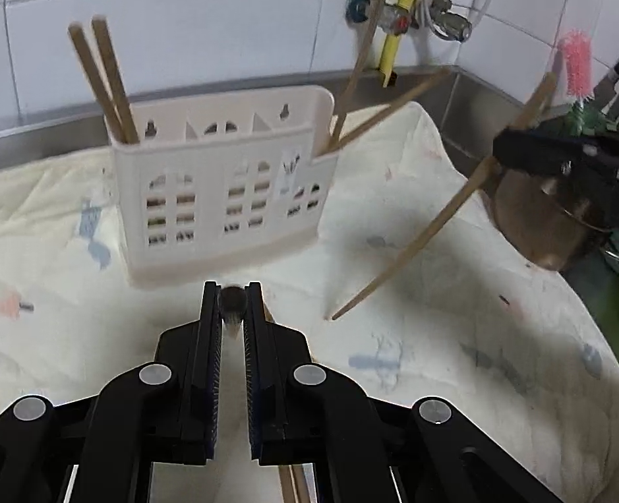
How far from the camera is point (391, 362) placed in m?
0.334

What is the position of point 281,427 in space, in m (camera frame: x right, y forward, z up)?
(-0.004, 0.071, -0.033)

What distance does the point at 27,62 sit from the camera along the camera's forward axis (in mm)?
258

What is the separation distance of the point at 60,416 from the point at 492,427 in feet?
1.109

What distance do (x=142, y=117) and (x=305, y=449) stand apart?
0.281m

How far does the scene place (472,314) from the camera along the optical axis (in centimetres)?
38.7

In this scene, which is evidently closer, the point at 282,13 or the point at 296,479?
the point at 296,479

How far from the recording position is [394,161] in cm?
55.8

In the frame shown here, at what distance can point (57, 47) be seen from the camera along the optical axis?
26.8 cm

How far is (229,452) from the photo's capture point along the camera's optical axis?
0.254 m

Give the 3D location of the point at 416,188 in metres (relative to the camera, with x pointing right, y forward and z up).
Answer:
(0.145, 0.529, 0.080)

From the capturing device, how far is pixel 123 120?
0.702 feet

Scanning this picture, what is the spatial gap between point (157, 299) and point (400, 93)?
435 millimetres

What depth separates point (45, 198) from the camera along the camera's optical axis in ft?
1.009

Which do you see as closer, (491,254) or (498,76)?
(491,254)

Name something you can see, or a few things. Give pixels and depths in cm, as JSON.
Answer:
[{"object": "quilted cloth", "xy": [459, 347], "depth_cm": 35.7}]

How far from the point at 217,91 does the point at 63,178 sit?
7.11 inches

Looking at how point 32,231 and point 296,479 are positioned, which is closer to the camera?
point 296,479
